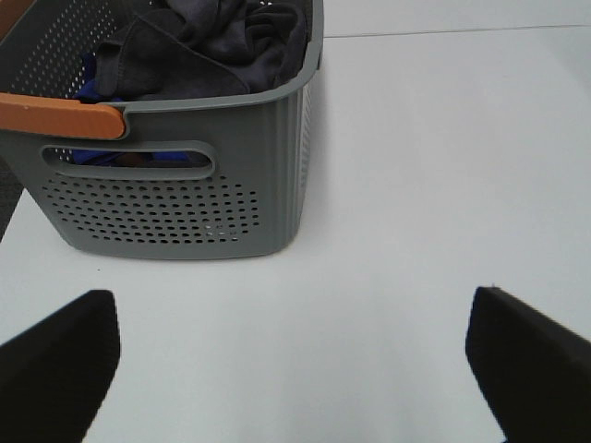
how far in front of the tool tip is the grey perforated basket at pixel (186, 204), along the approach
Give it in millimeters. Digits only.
236
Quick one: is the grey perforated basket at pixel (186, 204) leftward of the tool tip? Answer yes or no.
Yes
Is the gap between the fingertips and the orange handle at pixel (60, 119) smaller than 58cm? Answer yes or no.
Yes
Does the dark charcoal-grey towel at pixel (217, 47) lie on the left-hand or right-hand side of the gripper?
left
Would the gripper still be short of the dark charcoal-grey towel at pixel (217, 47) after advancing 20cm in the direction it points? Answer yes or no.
Yes
